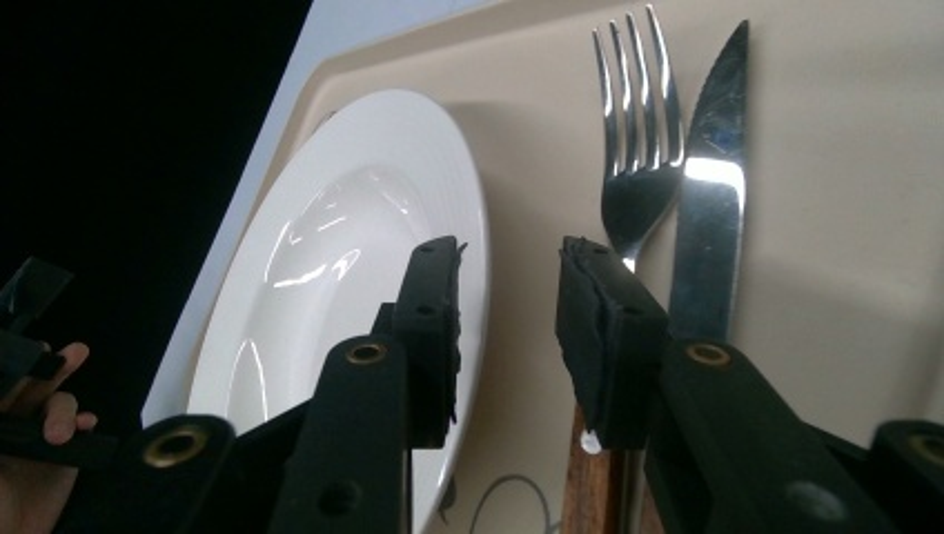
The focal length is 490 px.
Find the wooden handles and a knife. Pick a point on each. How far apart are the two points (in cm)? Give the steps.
Wooden handles: pixel (586, 490), depth ≈ 10.9 cm
Knife: pixel (711, 190), depth ≈ 11.6 cm
Offset across the image ≈ 7.6 cm
Depth offset = 11.6 − 10.9 = 0.7 cm
Distance = √(offset across the image² + depth offset²) = √(7.6² + 0.7²) = 7.6 cm
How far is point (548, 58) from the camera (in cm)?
17.9
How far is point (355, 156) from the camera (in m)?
0.211
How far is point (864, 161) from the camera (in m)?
0.097
